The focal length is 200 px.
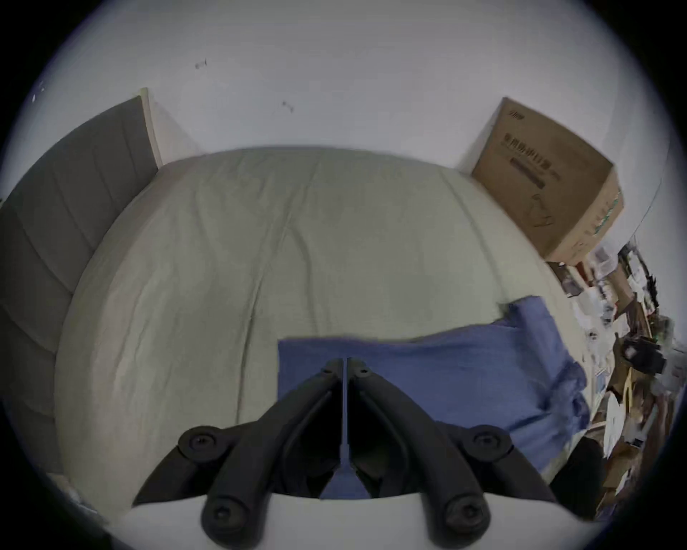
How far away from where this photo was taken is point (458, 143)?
71.1 centimetres

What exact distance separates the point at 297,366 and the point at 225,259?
0.719 ft

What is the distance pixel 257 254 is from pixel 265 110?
2.001ft

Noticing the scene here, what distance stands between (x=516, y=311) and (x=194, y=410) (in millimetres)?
584

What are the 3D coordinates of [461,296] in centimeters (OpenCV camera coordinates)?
(21.8, 3.8, 33.8)

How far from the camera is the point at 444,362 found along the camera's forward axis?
259 mm

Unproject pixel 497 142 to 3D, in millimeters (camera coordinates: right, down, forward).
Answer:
(727, -630, 639)

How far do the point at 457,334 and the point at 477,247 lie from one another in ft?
0.892

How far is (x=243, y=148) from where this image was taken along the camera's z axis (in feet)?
2.065

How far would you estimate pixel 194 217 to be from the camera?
0.367m

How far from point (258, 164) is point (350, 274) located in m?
0.490

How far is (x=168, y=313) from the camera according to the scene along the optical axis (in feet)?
0.780

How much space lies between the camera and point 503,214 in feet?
2.070

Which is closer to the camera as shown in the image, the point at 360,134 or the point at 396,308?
the point at 396,308

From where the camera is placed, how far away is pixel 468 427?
0.656 ft

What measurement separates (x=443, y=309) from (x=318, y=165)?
0.534m

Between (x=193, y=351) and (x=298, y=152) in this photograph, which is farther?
(x=298, y=152)

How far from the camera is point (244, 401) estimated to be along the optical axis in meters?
0.195

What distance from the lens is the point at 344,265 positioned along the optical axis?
0.341 m

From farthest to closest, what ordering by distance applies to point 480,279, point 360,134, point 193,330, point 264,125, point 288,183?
point 360,134, point 264,125, point 288,183, point 480,279, point 193,330

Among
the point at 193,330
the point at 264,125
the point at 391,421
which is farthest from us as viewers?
the point at 264,125

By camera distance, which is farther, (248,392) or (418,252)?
(418,252)

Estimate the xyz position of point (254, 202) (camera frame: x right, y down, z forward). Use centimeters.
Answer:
(-20.5, -17.0, 41.8)
